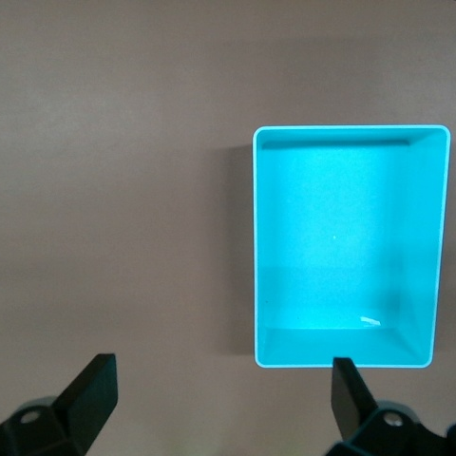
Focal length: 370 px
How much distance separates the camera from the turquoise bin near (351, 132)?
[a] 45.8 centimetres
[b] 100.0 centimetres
a
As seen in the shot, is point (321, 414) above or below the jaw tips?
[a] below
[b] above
a
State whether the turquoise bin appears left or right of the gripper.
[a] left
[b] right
b
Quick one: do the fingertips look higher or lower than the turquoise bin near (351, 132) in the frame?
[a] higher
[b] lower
b
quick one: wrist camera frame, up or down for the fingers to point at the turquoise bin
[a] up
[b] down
a
